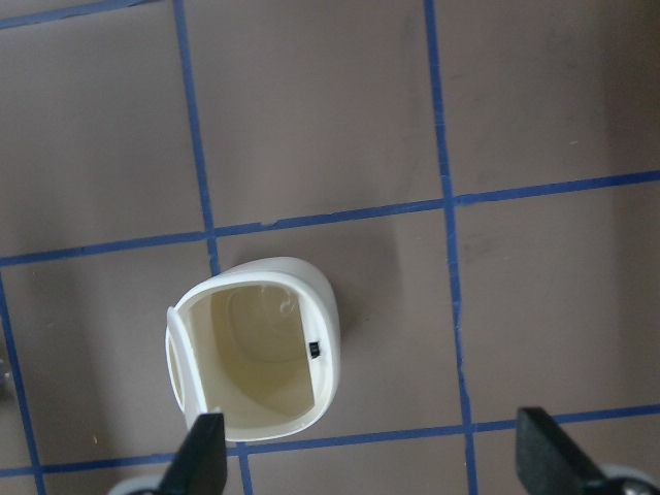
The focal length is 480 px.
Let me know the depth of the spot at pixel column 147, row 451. About 52.5 cm
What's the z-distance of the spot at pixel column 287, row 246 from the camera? About 48.9 cm
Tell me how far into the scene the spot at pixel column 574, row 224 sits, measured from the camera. About 47.2 cm
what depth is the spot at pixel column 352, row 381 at About 50.3 cm
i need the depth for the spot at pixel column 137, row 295 About 50.3 cm
